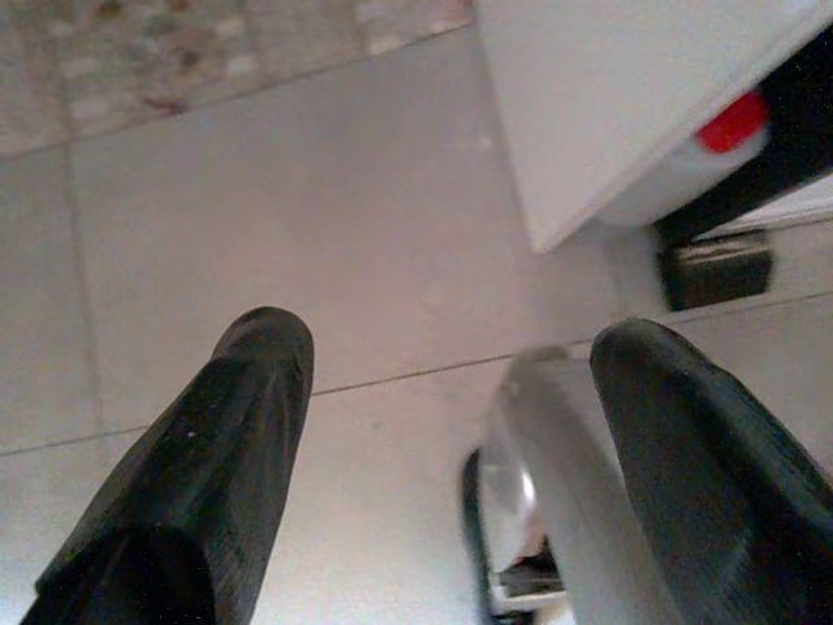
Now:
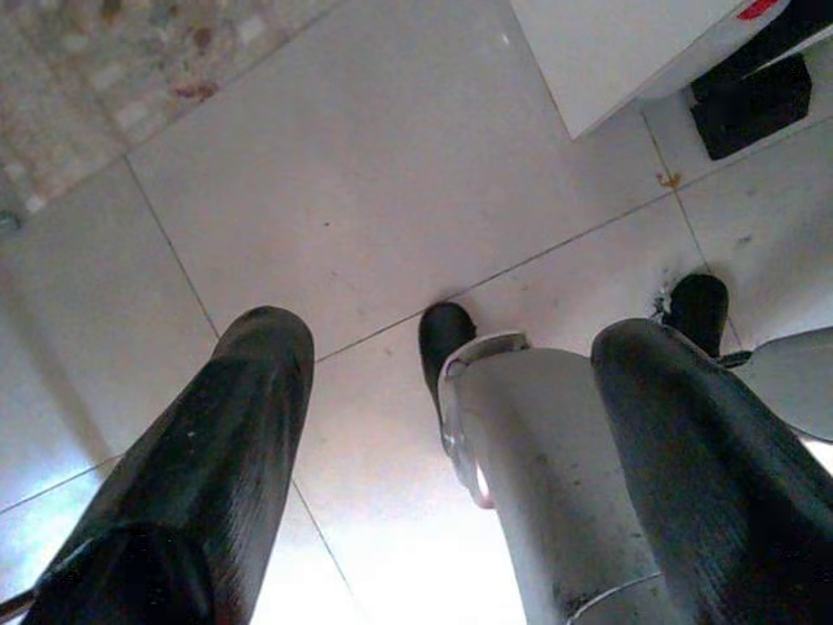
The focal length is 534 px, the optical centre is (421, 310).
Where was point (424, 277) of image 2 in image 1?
[342, 356]
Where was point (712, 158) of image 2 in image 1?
[669, 309]
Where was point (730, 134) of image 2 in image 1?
[690, 289]
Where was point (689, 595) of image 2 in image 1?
on the gripper
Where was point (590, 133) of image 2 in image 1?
[551, 253]
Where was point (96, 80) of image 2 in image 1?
[68, 67]
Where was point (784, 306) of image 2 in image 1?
hidden
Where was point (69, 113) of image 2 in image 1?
[25, 89]
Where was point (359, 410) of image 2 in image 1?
hidden
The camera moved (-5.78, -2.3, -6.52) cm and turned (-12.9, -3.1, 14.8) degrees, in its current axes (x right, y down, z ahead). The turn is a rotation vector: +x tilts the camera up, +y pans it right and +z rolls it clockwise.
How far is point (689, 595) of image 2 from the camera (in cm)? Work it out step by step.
In image 1: it moves with the camera, so can't triangulate
Depth by eye ≈ 7.2 cm
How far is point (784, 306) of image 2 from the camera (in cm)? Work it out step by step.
In image 1: hidden, so can't triangulate
Depth by eye ≈ 62.0 cm
